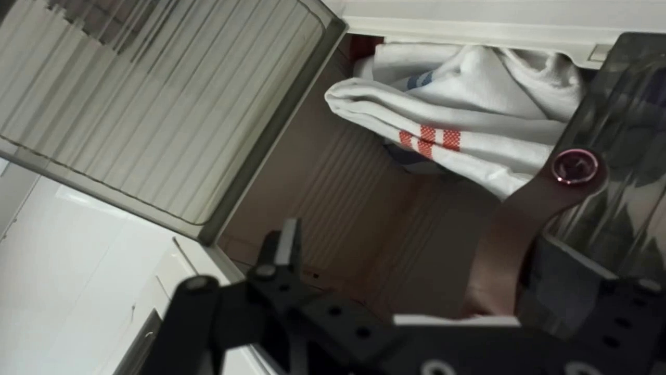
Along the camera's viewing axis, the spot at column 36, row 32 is 22.8 centimeters out.
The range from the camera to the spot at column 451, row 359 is 7.6 centimeters.
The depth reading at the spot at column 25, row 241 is 174.4 centimeters.
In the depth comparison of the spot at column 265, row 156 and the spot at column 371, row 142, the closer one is the spot at column 265, row 156.
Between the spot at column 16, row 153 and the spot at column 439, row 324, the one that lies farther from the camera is the spot at column 16, row 153.
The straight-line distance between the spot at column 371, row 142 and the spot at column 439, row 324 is 33.4 centimeters.
